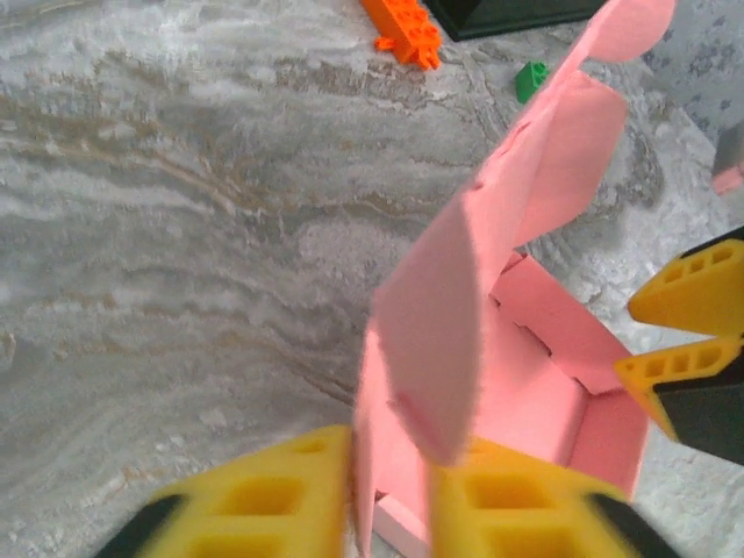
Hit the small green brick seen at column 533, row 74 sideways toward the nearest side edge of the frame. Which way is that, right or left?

Right

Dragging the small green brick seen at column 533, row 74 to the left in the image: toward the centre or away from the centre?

Toward the centre

